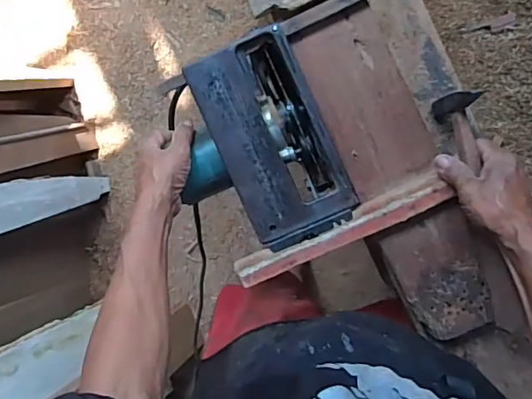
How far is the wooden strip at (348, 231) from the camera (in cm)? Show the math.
Opposite edges: (238, 280), (444, 181)
Physical size ~ 27.8 cm
Size in the image = sqrt((444 - 238)**2 + (280 - 181)**2) = 229 px
Focal length ~ 510 px
Distance from the camera = focal length * physical size / size in the image = 510 * 27.8 / 229 = 61.9 cm
